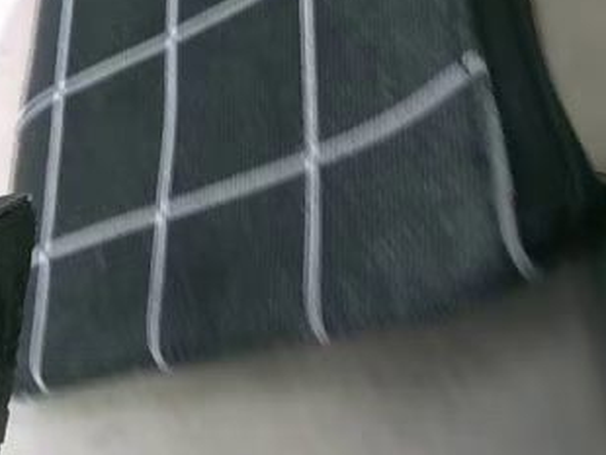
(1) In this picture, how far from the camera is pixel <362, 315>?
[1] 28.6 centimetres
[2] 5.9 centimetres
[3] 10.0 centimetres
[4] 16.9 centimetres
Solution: 3
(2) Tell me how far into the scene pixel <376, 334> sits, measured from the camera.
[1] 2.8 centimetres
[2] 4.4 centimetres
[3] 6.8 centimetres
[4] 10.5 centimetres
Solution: 4
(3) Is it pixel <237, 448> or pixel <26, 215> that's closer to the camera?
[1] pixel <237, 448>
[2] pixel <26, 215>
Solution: 2
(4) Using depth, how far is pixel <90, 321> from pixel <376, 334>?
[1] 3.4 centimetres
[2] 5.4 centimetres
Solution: 2
